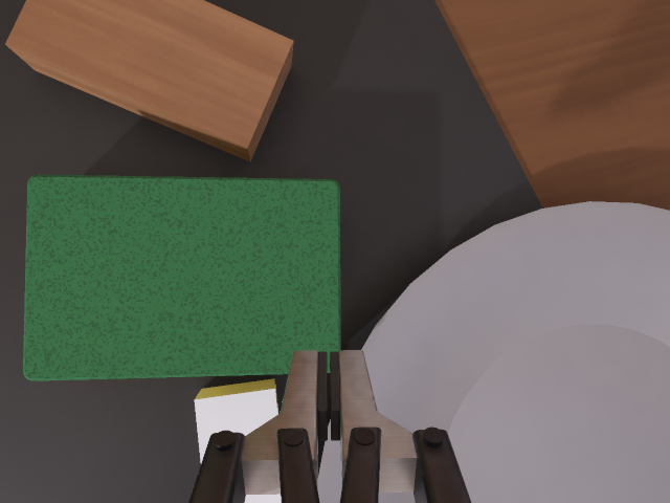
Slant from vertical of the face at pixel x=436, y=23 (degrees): 90
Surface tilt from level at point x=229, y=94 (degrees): 0
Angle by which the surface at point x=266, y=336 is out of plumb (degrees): 90
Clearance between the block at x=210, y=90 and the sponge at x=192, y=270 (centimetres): 1.3
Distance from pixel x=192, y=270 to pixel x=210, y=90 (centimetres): 6.8
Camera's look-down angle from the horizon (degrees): 83
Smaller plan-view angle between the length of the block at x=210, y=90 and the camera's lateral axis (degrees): 22
